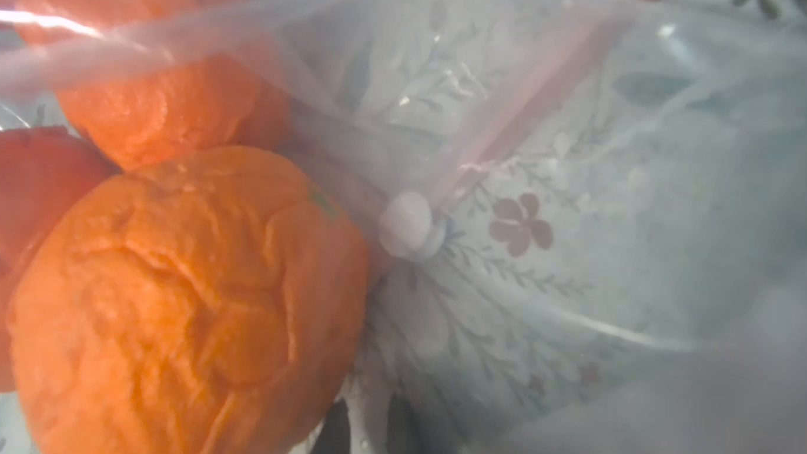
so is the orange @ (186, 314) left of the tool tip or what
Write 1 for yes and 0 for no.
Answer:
1
